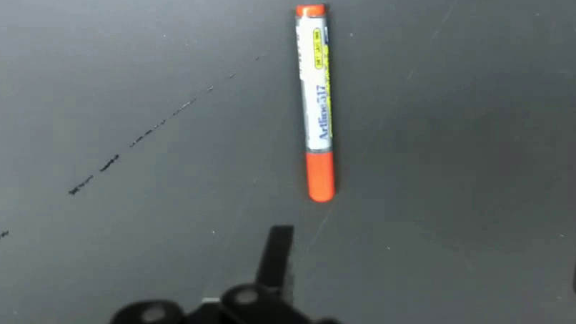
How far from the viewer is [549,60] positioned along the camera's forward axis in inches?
13.08

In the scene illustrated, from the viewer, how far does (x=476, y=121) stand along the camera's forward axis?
1.148 ft

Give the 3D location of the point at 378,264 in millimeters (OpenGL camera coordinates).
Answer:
(69, -79, -394)

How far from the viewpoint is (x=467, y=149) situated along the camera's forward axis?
1.172 ft

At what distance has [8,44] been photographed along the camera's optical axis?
0.353 m

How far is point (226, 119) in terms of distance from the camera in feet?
1.185

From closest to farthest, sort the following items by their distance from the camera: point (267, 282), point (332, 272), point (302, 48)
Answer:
1. point (267, 282)
2. point (302, 48)
3. point (332, 272)

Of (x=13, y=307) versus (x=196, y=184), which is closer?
(x=196, y=184)

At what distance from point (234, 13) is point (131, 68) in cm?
7.6

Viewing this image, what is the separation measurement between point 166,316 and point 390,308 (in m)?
0.330

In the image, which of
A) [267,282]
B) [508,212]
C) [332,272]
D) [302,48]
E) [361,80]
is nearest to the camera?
[267,282]

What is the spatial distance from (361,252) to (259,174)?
3.85 inches

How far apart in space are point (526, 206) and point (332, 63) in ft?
0.580

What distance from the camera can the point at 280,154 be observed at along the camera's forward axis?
1.207 ft

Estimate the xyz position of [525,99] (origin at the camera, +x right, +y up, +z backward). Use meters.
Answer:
(0.161, 0.043, -0.342)

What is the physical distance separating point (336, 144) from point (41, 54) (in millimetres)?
197

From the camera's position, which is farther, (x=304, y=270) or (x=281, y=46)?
(x=304, y=270)

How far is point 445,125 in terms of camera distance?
352 millimetres

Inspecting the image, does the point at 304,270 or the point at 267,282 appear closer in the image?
the point at 267,282

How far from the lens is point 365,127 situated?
357 millimetres

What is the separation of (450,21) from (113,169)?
248mm

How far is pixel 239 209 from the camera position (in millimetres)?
385

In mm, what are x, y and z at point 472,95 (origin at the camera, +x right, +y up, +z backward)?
(124, 45, -344)
